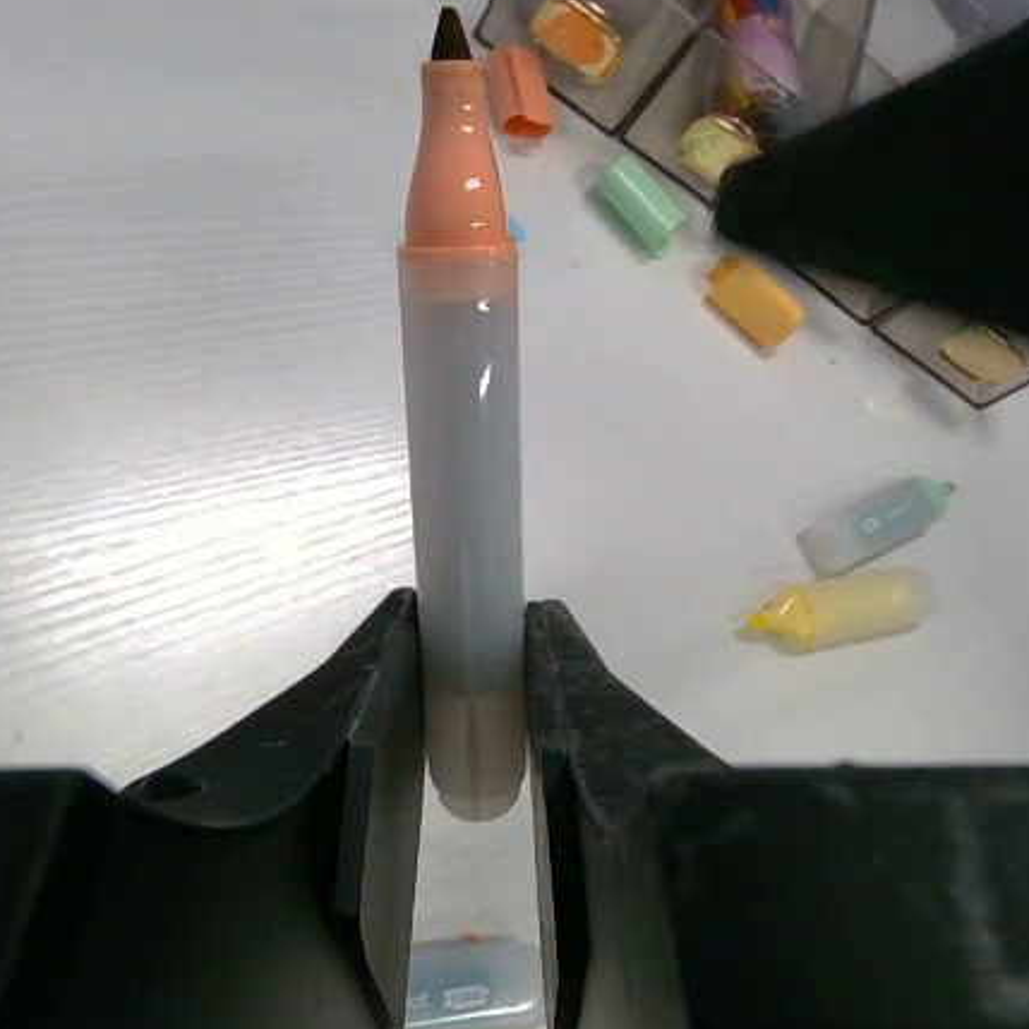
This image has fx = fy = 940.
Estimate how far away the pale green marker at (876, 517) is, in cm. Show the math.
True size ≈ 2.8 cm
Opposite edges: (864, 493), (893, 551)
Apparent size = √((893 − 864)² + (551 − 493)²) = 65 px
Distance from the camera = focal length × true size ÷ apparent size = 940 × 2.8 ÷ 65 = 40.5 cm
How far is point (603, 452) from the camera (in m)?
0.356
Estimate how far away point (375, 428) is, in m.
0.314
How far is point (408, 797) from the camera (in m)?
0.080
